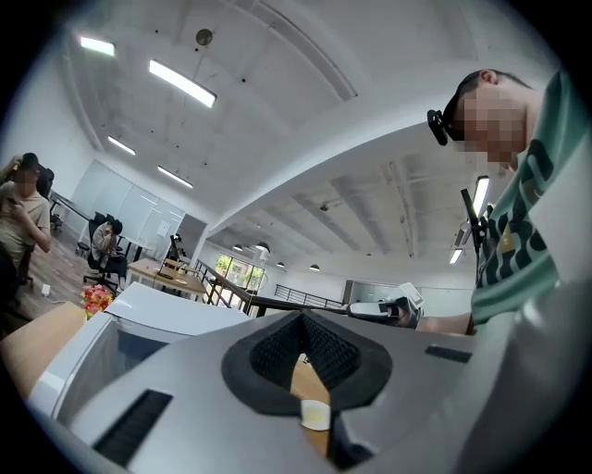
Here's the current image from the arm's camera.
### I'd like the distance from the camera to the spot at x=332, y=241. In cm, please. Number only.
629.9

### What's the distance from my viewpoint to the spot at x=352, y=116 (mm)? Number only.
1070

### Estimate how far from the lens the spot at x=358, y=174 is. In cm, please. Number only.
266.7

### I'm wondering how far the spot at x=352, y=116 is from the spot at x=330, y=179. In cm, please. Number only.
74.5

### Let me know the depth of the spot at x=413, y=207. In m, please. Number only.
2.603

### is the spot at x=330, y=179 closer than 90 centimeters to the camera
No.

